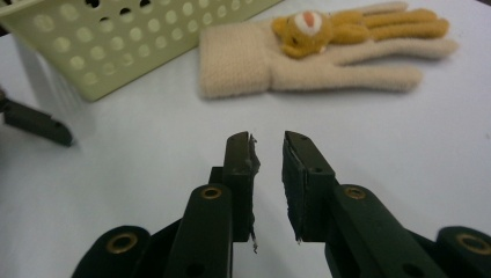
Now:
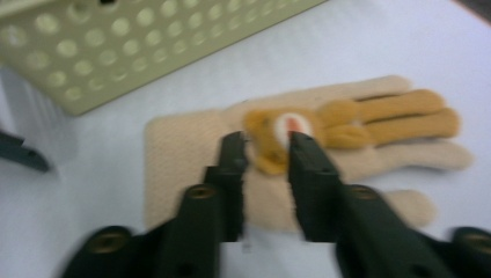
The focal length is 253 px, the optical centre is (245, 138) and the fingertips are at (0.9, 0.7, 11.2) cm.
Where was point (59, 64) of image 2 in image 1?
[78, 49]
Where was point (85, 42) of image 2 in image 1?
[98, 29]
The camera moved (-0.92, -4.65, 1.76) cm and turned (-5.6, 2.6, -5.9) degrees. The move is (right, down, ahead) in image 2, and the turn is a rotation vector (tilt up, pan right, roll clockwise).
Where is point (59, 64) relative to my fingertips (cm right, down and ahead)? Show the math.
Same point in image 1: (78, 49)
Lens distortion: small
Corrected for the turn = (78, 49) rotated by (5.6, -2.6, 5.9) degrees = (65, -2)
Disparity in y = -2 - 64 = -66 px
Pixels from centre = -2 - 138 = -140 px
Depth = (focal length * move down - pixels from centre * move ahead) / disparity = (253 * (-4.65) - (-140) * 1.76) / (-66) = (-1176.45 - (-246.4)) / (-66) = -930.05 / (-66) = 14.1 cm
Right of the camera = (x - centre x) * depth / focal length = (59 - 245) * 14.1 / 253 = -10.4 cm
Down from the camera = (y - centre y) * depth / focal length = (64 - 138) * 14.1 / 253 = -4.1 cm
From the fingertips = (right, down, depth) - fingertips = (-10.4, -4.1, 14.1) - (0.9, 0.7, 11.2) = (-11.3, -4.8, 2.9) cm
Between the fingers? no
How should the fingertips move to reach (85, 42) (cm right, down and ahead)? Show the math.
Same point in image 1: (98, 29)
Lens distortion: small
Corrected for the turn = (98, 29) rotated by (5.6, -2.6, 5.9) degrees = (88, -22)
Disparity in y = -22 - 42 = -64 px
Pixels from centre = -22 - 138 = -160 px
Depth = (focal length * move down - pixels from centre * move ahead) / disparity = (253 * (-4.65) - (-160) * 1.76) / (-64) = (-1176.45 - (-281.6)) / (-64) = -894.85 / (-64) = 14.0 cm
Right of the camera ~ -9.0 cm
Down from the camera ~ -5.4 cm
From the fingertips = (right, down, depth) - fingertips = (-9.0, -5.4, 14.0) - (0.9, 0.7, 11.2) = (-9.9, -6.1, 2.8) cm
Between the fingers? no
